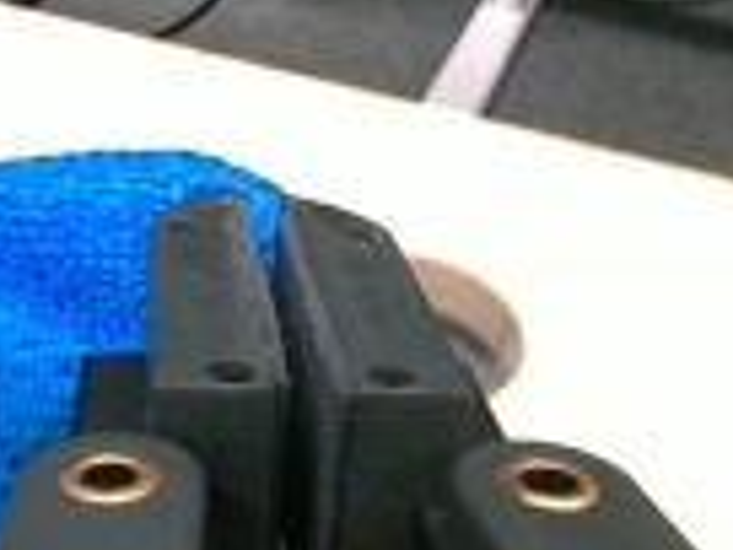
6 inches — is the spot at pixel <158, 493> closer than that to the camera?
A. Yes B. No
A
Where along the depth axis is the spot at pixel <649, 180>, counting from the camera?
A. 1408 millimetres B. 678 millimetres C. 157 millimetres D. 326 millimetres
D
